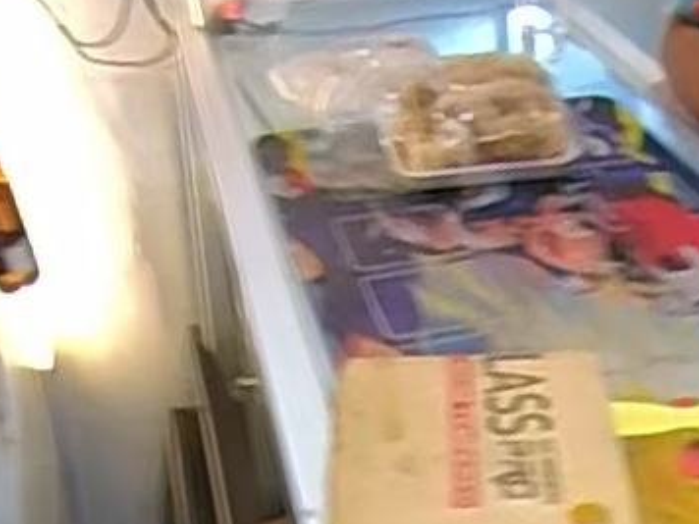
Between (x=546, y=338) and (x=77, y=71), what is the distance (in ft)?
2.269

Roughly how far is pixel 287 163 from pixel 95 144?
17.52 inches

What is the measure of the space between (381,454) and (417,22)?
2.416ft

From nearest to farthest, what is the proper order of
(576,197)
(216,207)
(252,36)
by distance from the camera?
(576,197) < (252,36) < (216,207)

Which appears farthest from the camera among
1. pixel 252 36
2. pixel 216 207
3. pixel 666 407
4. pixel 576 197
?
pixel 216 207

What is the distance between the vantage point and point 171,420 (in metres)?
1.404

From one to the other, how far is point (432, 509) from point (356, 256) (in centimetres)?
24.4

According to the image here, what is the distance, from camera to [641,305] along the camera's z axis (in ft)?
2.399

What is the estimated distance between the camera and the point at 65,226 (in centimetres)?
138.2

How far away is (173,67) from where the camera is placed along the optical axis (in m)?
1.210

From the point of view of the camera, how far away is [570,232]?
80.8 cm

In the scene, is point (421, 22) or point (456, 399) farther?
point (421, 22)

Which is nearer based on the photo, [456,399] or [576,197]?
[456,399]

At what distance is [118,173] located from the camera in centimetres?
133.2

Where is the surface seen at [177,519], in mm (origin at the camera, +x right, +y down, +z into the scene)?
(-177, 268, 1359)

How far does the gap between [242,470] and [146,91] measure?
1.621 ft

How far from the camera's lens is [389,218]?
83.4cm

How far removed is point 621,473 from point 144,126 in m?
0.804

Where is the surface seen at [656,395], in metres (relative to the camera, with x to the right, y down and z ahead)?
(0.160, 0.070, 0.646)

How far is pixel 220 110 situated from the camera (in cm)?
124.0

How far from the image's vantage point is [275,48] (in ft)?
4.066

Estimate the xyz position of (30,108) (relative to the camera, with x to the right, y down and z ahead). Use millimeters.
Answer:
(-317, -154, 1290)

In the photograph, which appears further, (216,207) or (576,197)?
(216,207)
